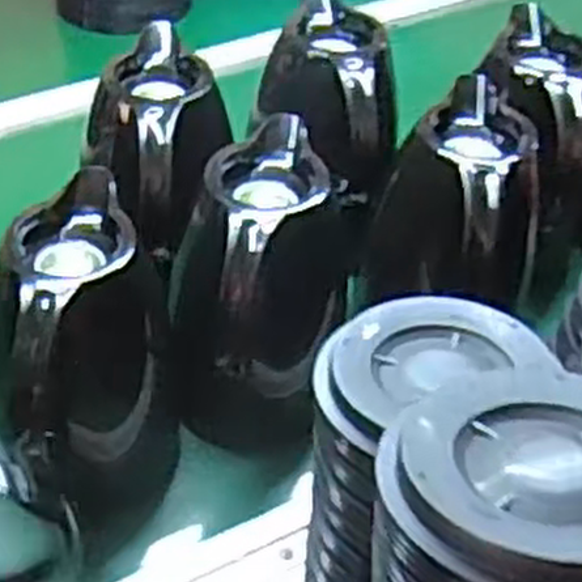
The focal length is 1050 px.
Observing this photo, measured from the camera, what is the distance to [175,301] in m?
0.706

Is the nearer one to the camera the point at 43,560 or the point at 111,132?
the point at 43,560

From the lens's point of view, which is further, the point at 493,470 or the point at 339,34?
the point at 339,34

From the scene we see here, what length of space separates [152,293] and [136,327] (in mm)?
24

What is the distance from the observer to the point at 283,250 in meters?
0.630

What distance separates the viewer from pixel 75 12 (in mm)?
1207

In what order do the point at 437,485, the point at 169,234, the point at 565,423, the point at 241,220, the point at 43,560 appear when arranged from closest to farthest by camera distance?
the point at 437,485
the point at 565,423
the point at 43,560
the point at 241,220
the point at 169,234

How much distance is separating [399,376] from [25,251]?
0.234 metres

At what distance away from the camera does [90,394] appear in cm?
65.0

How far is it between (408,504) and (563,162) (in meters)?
0.449

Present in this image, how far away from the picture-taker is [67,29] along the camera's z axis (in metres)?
1.213

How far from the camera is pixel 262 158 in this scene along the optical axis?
70.3 cm

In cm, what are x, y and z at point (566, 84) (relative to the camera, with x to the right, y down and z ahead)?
(20.0, -15.0, 78.2)

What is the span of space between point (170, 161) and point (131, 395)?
0.159 metres

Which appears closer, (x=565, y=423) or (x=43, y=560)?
(x=565, y=423)

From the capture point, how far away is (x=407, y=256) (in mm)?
770

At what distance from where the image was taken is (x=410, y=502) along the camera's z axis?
382mm

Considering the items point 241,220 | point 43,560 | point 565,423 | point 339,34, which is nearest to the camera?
point 565,423

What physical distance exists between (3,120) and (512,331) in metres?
0.628

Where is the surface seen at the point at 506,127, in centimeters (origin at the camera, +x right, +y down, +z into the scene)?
(14.8, -11.3, 73.8)

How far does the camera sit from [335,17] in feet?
2.790

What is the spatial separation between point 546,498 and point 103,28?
968 millimetres

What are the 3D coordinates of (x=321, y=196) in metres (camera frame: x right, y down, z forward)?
(0.018, -0.058, 0.648)
